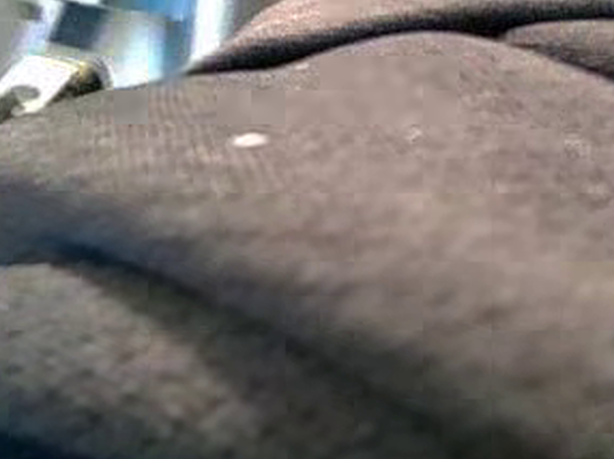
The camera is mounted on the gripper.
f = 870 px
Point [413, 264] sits 6 cm from the camera.
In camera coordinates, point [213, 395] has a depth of 6 cm.
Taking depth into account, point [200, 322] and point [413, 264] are 2 cm apart.
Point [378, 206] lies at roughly 6 cm from the camera.
